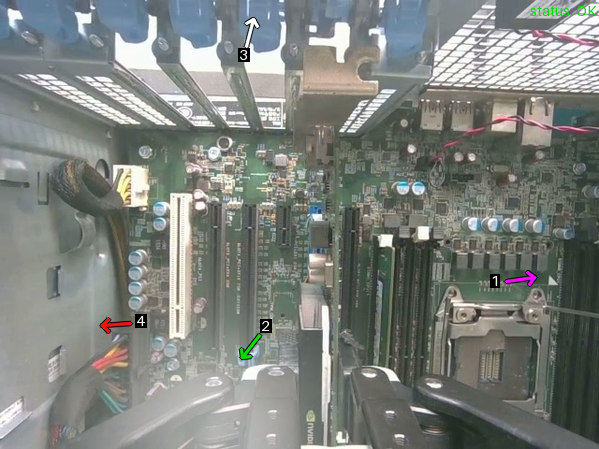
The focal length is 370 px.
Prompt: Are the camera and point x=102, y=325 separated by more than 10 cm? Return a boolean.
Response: True

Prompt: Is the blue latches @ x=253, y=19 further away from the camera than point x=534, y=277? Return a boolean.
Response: False

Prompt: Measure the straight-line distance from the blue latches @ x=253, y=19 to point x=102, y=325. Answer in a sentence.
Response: I'd say 18.6 cm.

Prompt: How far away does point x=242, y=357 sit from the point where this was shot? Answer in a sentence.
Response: Point x=242, y=357 sits about 21.9 cm away.

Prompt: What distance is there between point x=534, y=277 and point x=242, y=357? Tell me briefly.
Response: About 19.1 cm, straight-line.

